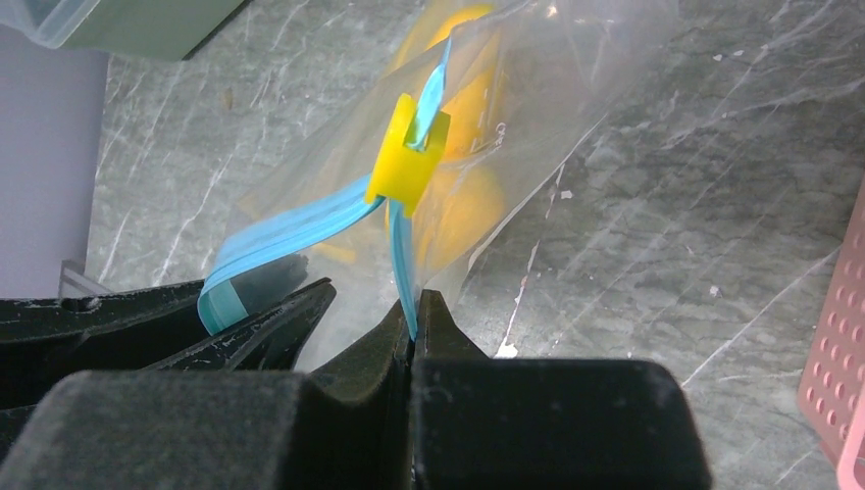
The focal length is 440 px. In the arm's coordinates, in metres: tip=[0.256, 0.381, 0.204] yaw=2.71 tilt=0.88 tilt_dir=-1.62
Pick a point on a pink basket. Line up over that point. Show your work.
Pink basket: at (833, 377)
Going straight down, the gripper lands at: (542, 252)
Offset right in the image: about 0.159 m
Offset up in the image: about -0.056 m
Image right, in the arm's axes = (cos(yaw), sin(yaw)) = (cos(2.71), sin(2.71)) = (-0.908, 0.418)
Image up, in the arm's axes = (-sin(yaw), cos(yaw)) = (-0.418, -0.908)
Move = offset right * image right + offset up * image up = 0.159 * (-0.908, 0.418) + (-0.056) * (-0.418, -0.908) = (-0.121, 0.117) m
New position = tip + move = (0.256, 0.381) + (-0.121, 0.117) = (0.135, 0.498) m
Length of the move = sqrt((-0.121)^2 + 0.117^2) = 0.168 m
Lined up before moving (within 0.02 m)? 0.168 >= 0.02, so no
